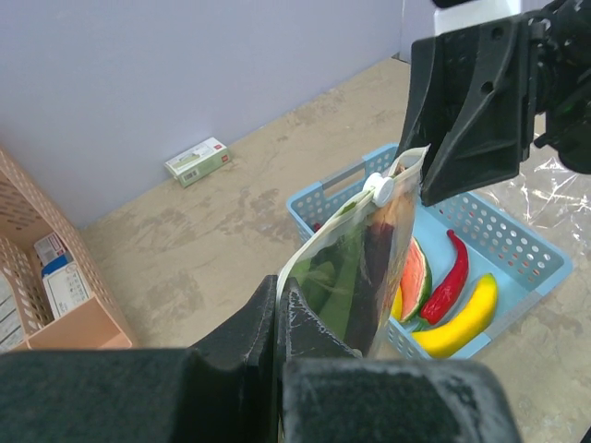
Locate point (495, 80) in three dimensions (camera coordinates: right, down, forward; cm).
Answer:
(11.5, -8.5, 20.9)

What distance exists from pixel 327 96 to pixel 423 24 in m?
0.30

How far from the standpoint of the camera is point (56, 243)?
0.59 meters

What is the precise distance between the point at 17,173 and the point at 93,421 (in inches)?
24.08

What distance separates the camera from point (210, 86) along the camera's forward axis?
666mm

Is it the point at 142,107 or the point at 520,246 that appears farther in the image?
the point at 142,107

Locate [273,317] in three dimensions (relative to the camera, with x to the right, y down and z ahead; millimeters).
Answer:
(-7, 26, 101)

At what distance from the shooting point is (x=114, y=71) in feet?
1.82

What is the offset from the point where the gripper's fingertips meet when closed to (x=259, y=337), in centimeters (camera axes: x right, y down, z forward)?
(-0.2, 0.2, -6.4)

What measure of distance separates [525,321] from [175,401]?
51.2 cm

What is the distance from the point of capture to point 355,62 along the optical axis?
2.832 feet

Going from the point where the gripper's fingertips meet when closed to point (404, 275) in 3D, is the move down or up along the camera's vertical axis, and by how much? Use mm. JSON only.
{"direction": "down", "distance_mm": 41}

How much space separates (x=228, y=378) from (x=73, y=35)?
624mm

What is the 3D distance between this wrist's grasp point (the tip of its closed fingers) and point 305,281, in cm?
1.1

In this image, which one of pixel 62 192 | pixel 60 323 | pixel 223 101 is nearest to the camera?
pixel 60 323

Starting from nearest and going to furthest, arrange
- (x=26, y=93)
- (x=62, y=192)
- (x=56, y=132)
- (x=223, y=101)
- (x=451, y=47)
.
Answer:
(x=451, y=47) → (x=26, y=93) → (x=56, y=132) → (x=62, y=192) → (x=223, y=101)

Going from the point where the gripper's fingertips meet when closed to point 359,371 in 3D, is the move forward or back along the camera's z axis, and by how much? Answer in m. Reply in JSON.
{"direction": "back", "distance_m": 0.116}

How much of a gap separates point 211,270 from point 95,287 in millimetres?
157

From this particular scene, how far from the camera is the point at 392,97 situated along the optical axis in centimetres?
79.6

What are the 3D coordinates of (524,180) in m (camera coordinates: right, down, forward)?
(0.366, -0.072, 0.582)

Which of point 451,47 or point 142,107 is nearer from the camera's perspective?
point 451,47

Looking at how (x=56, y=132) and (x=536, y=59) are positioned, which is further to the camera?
(x=56, y=132)

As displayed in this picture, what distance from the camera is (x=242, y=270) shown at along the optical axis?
54.1 cm

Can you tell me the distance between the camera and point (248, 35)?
66.3 cm

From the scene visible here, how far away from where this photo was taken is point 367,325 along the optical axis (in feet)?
0.65

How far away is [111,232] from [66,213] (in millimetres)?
82

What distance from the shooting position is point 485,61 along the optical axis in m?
0.21
